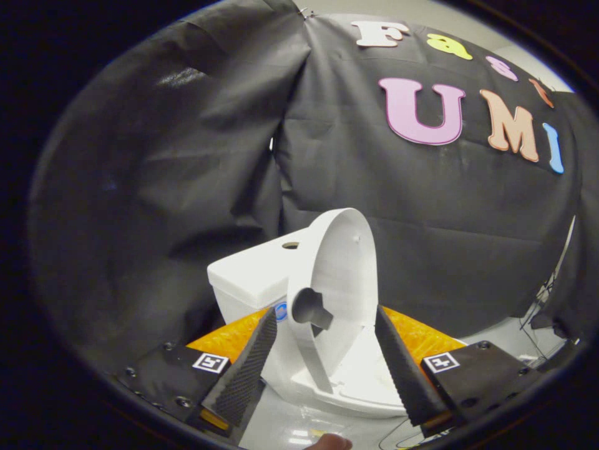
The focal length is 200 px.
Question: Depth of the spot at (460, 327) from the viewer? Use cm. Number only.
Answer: 62.3

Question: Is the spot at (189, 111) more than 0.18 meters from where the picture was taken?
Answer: yes

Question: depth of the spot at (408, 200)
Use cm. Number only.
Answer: 61.3

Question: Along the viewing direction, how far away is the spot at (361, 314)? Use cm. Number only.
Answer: 51.4

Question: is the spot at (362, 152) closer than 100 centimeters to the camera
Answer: yes

